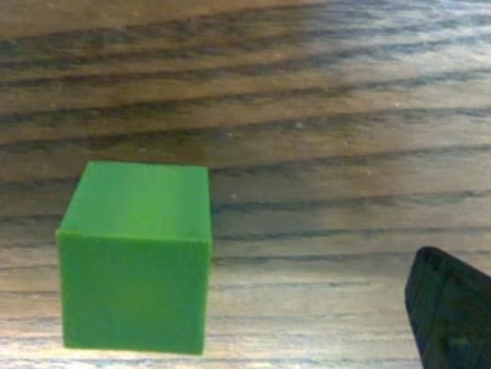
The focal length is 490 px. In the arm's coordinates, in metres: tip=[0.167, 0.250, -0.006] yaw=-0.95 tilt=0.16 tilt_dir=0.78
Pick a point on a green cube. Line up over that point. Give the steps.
Green cube: at (135, 275)
Going straight down, the gripper lands at: (175, 271)
Gap right in the picture ~ -0.007 m
Gap up in the picture ~ 0.011 m
Picture right, in the arm's axes = (cos(yaw), sin(yaw)) = (cos(-0.95), sin(-0.95)) = (0.582, -0.813)
Picture up, in the arm's axes = (-sin(yaw), cos(yaw)) = (0.813, 0.582)
Move = gap right * picture right + gap up * picture up = -0.007 * (0.582, -0.813) + 0.011 * (0.813, 0.582) = (0.005, 0.012) m
Target = tip + move = (0.167, 0.250) + (0.005, 0.012) = (0.172, 0.262) m
Length of the move = sqrt(0.005**2 + 0.012**2) = 0.013 m
Lined up before the move (within 0.02 m)? 0.013 < 0.02, so yes
